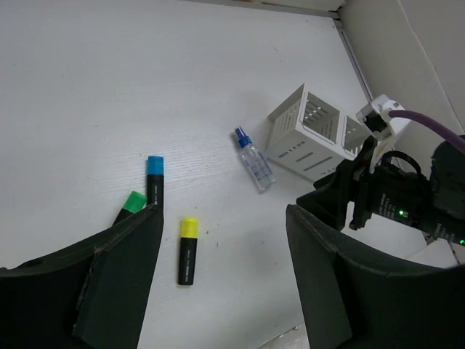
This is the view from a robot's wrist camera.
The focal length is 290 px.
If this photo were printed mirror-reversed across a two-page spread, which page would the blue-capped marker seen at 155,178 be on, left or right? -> right
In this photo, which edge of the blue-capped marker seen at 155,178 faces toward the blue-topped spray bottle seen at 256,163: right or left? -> right
